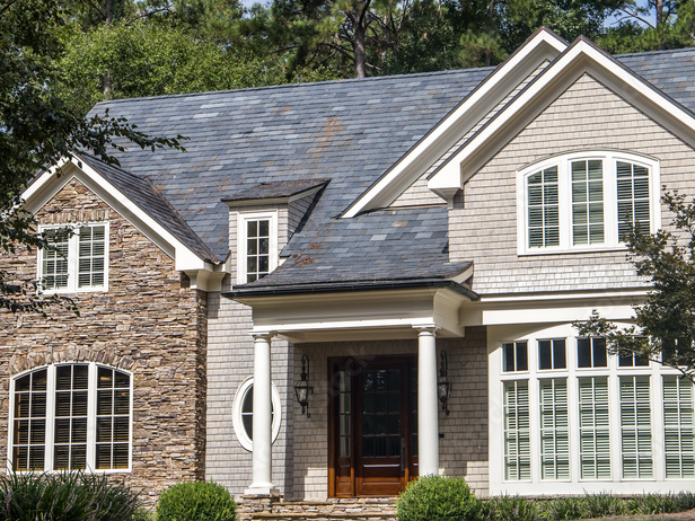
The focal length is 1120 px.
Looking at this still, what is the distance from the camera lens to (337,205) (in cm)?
2215

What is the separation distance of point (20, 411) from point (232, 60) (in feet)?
62.3

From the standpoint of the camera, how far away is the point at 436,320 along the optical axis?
60.3 feet

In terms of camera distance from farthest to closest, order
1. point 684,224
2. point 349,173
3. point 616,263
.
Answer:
point 349,173 > point 616,263 > point 684,224

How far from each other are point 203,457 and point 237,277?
11.2 feet

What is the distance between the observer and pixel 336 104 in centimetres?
2481

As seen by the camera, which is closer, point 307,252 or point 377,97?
point 307,252

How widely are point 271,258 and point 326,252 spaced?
4.65 feet

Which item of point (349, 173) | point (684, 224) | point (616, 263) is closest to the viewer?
point (684, 224)

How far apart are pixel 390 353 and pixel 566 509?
4824 mm

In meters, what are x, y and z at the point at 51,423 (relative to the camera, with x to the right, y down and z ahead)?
(-5.62, 3.09, 21.22)

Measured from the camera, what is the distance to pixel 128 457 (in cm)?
2073

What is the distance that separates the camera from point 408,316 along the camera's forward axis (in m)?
18.6

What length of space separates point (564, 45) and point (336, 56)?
20292 mm

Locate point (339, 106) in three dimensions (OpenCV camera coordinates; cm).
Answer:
(-19, -341, 2472)

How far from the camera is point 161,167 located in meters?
24.5

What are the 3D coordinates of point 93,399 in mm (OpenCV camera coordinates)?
(-4790, 2624, 21056)

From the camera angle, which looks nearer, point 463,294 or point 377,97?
point 463,294

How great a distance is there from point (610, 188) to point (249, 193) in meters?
7.03

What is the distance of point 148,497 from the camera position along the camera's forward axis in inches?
800

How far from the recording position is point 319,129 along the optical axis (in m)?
24.3

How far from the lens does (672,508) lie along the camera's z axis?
16.9 metres

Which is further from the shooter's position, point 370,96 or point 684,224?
point 370,96
